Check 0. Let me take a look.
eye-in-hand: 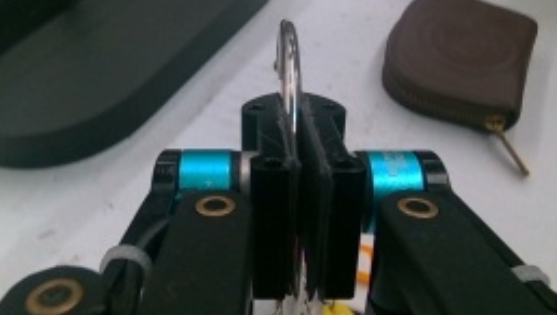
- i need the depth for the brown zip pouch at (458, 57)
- 29.3 cm.
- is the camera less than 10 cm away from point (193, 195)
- yes
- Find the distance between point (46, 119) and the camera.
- I'd estimate 28.5 cm.
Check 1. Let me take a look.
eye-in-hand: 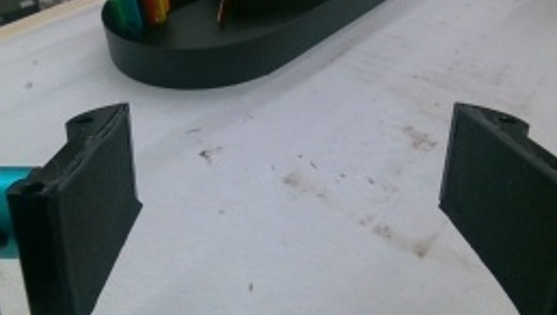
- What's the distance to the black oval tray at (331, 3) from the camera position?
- I'd say 33.7 cm.
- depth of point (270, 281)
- Its depth is about 19.5 cm.
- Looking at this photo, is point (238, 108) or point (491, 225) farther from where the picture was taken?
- Point (238, 108).
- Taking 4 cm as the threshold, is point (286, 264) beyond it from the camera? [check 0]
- yes
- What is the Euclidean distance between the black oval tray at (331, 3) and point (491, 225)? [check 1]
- My estimate is 27.4 cm.
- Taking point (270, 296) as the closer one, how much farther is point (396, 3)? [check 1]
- Close to 20.8 cm.
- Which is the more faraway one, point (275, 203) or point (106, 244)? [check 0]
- I think point (106, 244).
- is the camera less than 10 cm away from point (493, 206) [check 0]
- no
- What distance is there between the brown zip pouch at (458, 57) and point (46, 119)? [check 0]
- That's roughly 26.0 cm.
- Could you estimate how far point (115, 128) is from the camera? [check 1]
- 9.2 cm.
